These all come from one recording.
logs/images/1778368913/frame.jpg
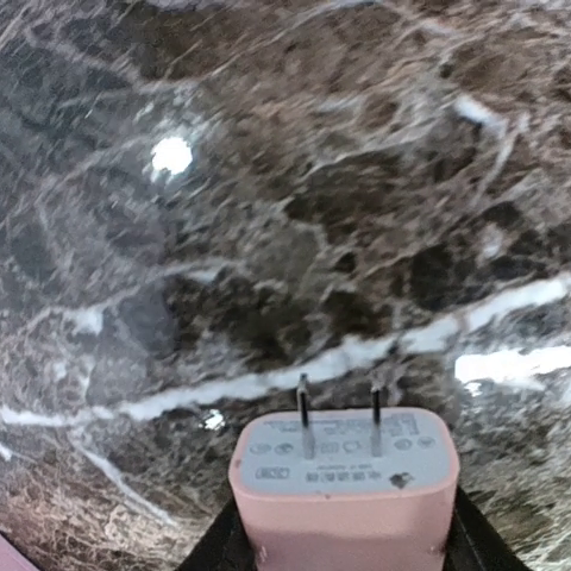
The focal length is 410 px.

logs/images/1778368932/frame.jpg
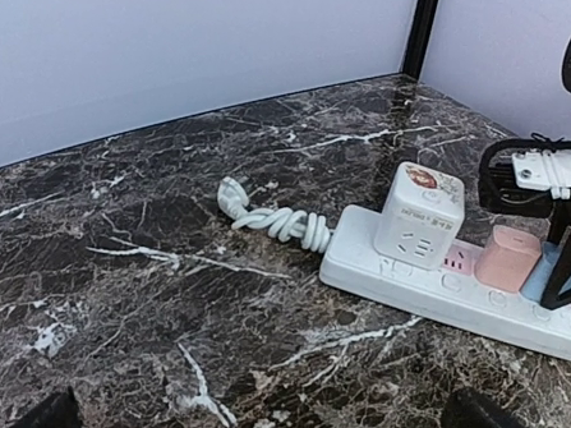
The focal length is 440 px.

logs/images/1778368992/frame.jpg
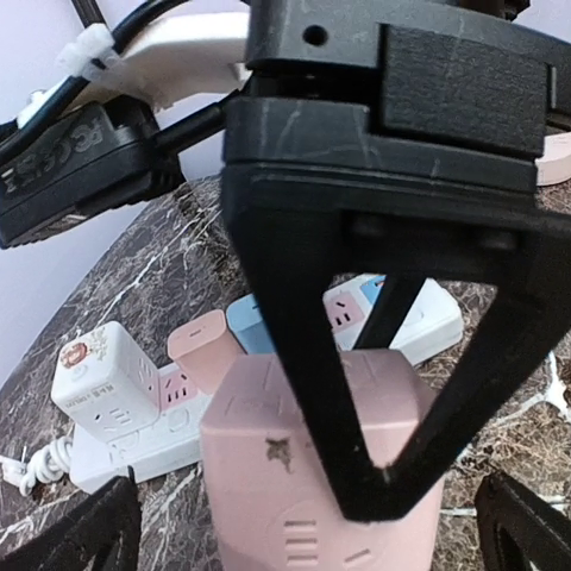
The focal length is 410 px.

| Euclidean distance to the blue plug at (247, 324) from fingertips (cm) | 15.5 |
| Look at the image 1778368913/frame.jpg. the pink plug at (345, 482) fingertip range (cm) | 3.1 |
